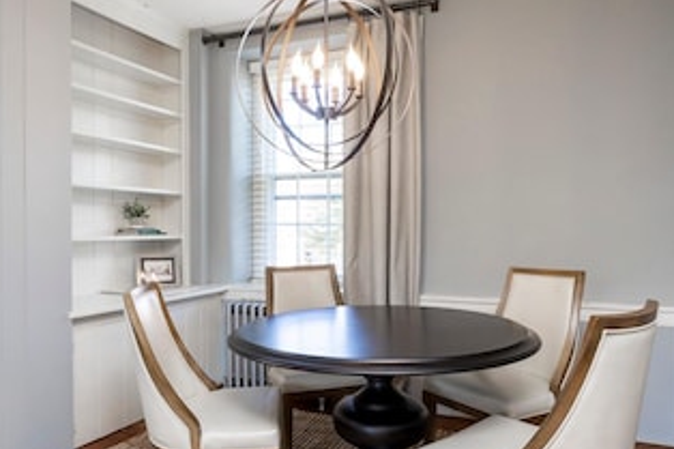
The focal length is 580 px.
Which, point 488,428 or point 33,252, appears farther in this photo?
point 33,252

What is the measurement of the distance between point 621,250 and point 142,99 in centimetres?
322

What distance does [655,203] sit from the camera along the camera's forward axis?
3.25 meters

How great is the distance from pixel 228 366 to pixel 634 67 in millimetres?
3160

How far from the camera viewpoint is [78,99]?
3.55 m

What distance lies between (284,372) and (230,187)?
6.04 ft

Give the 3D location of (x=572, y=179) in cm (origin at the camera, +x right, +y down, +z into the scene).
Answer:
(133, -25, 341)

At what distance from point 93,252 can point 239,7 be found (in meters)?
1.89

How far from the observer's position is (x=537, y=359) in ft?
9.39

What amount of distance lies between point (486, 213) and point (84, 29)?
2.74 meters

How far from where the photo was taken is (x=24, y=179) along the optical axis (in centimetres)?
263

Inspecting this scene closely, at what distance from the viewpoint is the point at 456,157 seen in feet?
12.0

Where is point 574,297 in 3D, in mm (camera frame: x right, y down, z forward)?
(1112, 349, 2803)

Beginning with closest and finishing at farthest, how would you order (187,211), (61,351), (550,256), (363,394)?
(363,394) → (61,351) → (550,256) → (187,211)

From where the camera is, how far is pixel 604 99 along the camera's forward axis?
335cm

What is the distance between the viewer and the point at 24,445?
2598 mm

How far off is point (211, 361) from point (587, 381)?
3.05 meters

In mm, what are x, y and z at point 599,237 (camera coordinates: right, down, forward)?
(1467, 77, 3348)

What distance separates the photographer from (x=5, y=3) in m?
2.54

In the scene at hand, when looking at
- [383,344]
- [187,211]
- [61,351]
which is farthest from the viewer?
[187,211]

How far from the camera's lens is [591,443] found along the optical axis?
1520 mm

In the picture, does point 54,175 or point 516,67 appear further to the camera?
point 516,67

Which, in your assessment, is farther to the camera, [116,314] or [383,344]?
[116,314]
